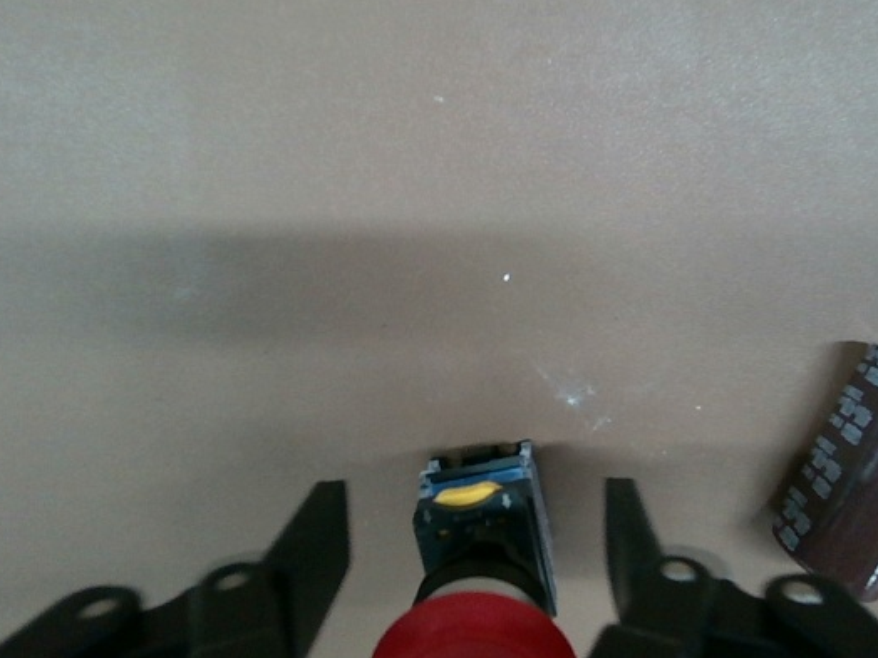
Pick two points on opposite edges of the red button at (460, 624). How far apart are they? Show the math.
Actual size ≈ 2.8 cm
Edge pixels: (394, 624), (555, 624)
Apparent size = 555 − 394 = 161 px
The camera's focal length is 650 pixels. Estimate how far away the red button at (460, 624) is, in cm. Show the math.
Distance from the camera = focal length × actual size ÷ apparent size = 650 × 2.8 ÷ 161 = 11.3 cm
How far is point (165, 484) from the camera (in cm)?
18.1
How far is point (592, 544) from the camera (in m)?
0.19
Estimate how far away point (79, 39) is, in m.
0.17
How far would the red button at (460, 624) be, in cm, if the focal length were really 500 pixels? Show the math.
Distance from the camera = focal length × actual size ÷ apparent size = 500 × 2.8 ÷ 161 = 8.7 cm
